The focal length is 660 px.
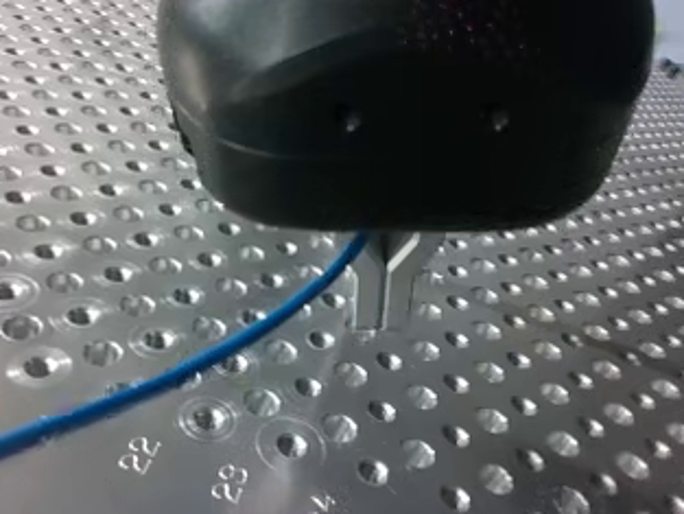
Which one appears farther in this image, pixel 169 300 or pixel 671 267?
pixel 671 267

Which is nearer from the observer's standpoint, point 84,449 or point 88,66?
point 84,449

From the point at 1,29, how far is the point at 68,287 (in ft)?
0.61

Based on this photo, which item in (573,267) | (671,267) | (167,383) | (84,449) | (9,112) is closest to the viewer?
(84,449)

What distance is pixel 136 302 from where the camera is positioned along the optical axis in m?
0.18

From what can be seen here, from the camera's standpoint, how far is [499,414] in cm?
18.1

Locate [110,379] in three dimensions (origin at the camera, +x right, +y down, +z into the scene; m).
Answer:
(-0.054, 0.028, 0.153)

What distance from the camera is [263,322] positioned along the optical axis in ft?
0.60

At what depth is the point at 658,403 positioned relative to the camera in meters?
0.20

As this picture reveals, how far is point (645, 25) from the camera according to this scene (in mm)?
81

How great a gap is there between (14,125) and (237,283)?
10.6cm

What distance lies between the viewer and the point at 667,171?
1.305 ft

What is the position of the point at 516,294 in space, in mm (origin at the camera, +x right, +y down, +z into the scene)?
(62, 13, 235)

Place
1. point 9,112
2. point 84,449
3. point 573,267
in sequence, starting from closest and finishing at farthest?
point 84,449, point 9,112, point 573,267

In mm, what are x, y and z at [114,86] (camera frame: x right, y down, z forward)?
(-96, -72, 284)

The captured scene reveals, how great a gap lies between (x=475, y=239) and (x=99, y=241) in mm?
140

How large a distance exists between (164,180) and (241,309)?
0.229ft

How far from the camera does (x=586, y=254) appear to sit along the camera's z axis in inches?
10.88

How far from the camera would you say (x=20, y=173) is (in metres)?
0.21

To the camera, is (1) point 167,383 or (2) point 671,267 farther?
(2) point 671,267

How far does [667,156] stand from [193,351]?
36.3cm

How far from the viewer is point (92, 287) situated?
0.18 meters
